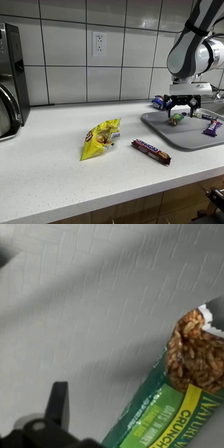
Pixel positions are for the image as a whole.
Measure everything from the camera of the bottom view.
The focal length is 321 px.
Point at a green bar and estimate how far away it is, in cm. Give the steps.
Position in the image: (161, 413)
Opposite edges: (150, 371), (214, 412)
Apparent size = sqrt((214 - 150)**2 + (412 - 371)**2) = 76 px
Actual size ~ 4.1 cm
Distance from the camera = focal length * actual size / apparent size = 321 * 4.1 / 76 = 17.3 cm
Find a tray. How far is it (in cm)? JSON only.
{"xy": [57, 333], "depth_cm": 19.3}
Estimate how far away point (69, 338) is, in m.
0.194
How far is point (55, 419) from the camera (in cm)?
12.1
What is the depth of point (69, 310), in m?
0.185
